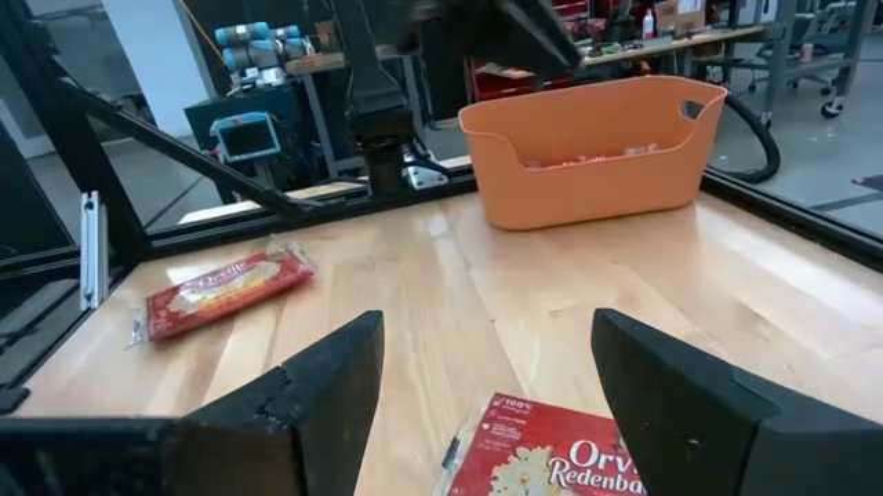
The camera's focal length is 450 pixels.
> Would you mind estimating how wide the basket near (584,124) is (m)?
Looks like 0.242 m.
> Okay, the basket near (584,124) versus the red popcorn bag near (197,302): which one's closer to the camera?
Pretty sure it's the red popcorn bag.
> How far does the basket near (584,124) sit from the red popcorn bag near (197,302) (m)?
It's about 0.506 m.
